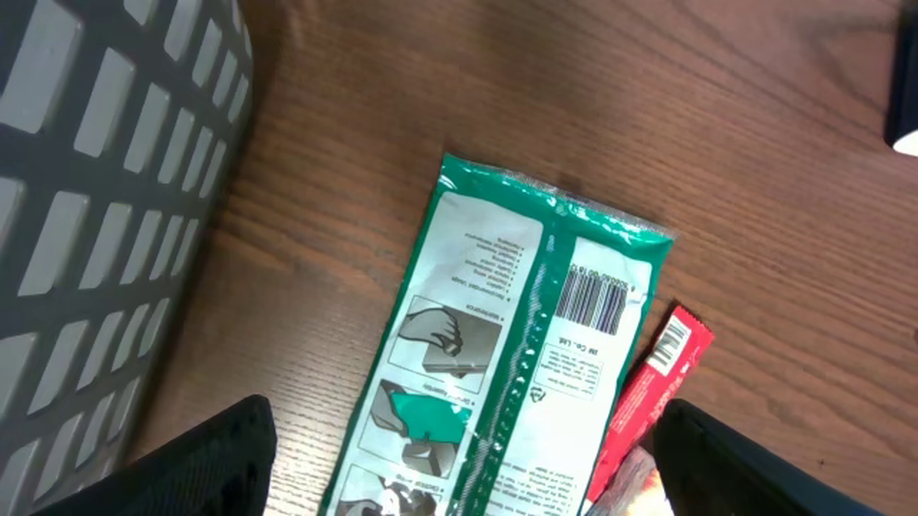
the barcode seen at column 594, row 294 width ... 1.4 in.
